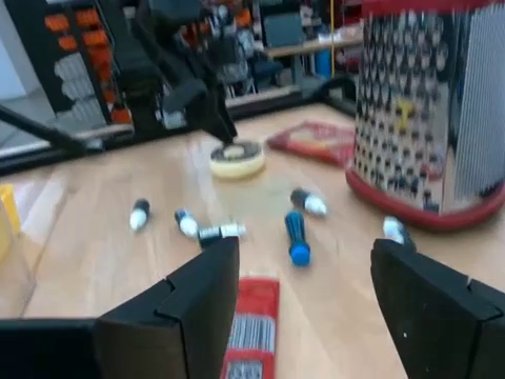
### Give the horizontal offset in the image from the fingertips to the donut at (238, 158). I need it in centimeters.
That's 5.7 cm to the left.

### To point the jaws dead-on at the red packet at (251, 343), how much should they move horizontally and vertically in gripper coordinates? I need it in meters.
You'd move 0.023 m to the left and 0.120 m down.

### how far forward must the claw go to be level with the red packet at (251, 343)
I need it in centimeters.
Estimated 8.1 cm.

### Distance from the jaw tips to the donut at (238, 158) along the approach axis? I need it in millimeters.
Around 363 mm forward.

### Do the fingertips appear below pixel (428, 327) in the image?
No.

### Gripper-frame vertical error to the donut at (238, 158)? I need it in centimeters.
The TCP, moving up or down in the gripper's frame to center on the donut at (238, 158), needs to go 6.9 cm down.

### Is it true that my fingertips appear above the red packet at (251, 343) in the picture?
Yes.

